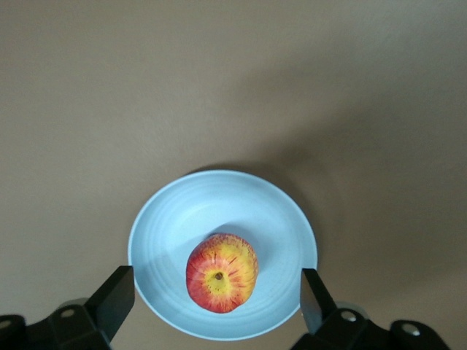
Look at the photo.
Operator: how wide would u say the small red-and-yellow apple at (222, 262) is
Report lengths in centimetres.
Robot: It measures about 6.7 centimetres.
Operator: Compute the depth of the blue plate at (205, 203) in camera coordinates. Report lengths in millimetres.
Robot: Roughly 298 millimetres.
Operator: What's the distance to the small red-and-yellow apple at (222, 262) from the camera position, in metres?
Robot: The camera is 0.256 metres from the small red-and-yellow apple at (222, 262).
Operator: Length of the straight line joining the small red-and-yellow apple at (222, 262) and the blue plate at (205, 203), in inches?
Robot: It's about 2.7 inches.
